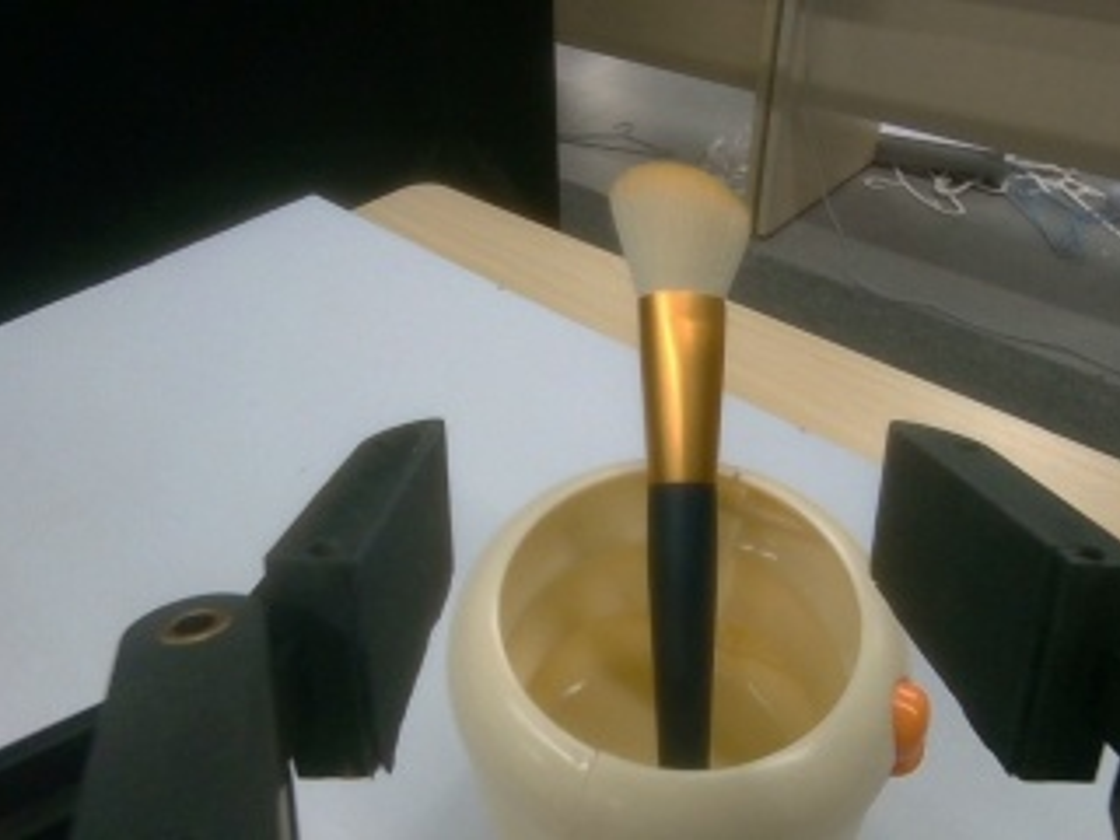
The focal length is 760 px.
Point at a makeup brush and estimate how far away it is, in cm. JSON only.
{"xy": [680, 215], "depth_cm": 18.2}
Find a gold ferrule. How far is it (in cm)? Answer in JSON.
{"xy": [680, 313], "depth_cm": 18.7}
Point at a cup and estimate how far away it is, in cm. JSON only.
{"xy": [551, 631], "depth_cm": 22.5}
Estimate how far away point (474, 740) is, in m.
0.16
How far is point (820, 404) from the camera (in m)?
0.40
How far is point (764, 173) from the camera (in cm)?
175.8
